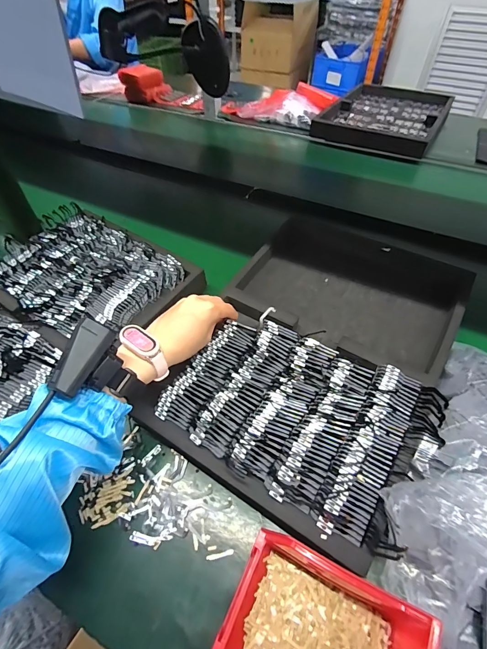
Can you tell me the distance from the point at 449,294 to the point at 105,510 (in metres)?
0.517

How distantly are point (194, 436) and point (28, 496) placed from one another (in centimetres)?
15.1

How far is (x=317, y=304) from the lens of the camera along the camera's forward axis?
1.619 ft

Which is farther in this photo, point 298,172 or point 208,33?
point 298,172

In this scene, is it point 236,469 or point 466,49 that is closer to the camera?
point 236,469

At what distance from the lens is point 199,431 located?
0.349m

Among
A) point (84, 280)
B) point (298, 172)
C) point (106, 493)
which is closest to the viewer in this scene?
point (106, 493)

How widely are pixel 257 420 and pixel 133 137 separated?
4.171 ft

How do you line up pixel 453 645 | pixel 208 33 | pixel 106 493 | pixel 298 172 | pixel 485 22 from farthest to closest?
pixel 485 22 > pixel 298 172 > pixel 208 33 > pixel 106 493 > pixel 453 645

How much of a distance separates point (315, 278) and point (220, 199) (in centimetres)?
98.7

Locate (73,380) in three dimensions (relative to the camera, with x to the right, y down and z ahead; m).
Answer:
(-0.144, 0.048, 0.275)

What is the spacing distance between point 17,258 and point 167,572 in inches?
19.77

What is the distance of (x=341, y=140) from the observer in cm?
90.9

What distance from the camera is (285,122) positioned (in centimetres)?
96.7

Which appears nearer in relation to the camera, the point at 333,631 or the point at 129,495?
the point at 333,631

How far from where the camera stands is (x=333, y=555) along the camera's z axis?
0.285m

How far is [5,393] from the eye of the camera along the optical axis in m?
0.390

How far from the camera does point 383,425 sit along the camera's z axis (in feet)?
1.133

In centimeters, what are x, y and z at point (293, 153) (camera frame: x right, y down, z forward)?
(14.6, -49.8, 100.0)

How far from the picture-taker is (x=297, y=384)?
380mm

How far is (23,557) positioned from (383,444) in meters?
0.323

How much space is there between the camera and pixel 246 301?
1.547ft

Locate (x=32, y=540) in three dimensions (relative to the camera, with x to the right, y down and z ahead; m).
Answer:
(-0.167, 0.171, 0.249)
